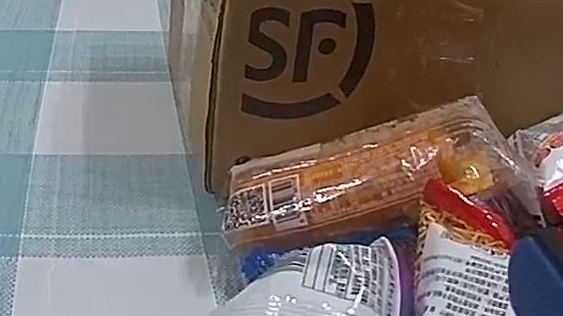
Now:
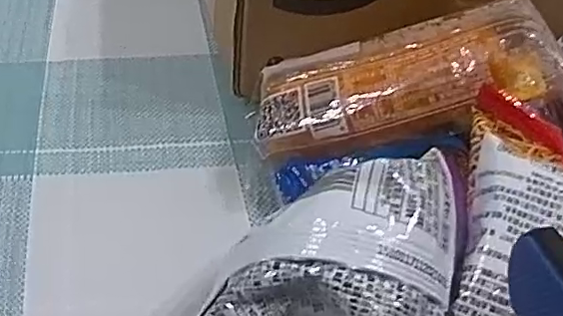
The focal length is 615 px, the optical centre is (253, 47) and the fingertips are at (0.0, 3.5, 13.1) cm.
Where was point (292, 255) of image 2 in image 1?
out of view
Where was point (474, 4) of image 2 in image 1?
[428, 107]
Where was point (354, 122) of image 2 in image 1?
[313, 215]
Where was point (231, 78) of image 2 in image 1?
[203, 176]
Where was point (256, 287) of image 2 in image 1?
out of view
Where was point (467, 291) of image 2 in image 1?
out of view
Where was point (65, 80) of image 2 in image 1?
[49, 172]
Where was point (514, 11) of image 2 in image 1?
[463, 112]
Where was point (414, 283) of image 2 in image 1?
out of view
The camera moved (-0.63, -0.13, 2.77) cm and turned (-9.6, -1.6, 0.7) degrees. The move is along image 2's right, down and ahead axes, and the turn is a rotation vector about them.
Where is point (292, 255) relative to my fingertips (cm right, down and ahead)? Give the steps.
In image 1: out of view, so can't triangulate
Estimated depth ≈ 16.8 cm
Right of the camera ≈ 1.1 cm
Down from the camera ≈ 5.9 cm
Offset = (right, down, depth) - fingertips = (1.1, 5.9, 16.8) - (0.0, 3.5, 13.1) = (1.1, 2.4, 3.7) cm
Between the fingers? no
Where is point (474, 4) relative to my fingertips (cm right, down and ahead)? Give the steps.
In image 1: (428, 107)
Lens distortion: too large to triangulate
Estimated depth ≈ 30.6 cm
Right of the camera ≈ 11.6 cm
Down from the camera ≈ -2.2 cm
Offset = (right, down, depth) - fingertips = (11.6, -2.2, 30.6) - (0.0, 3.5, 13.1) = (11.6, -5.7, 17.5) cm
Between the fingers? no
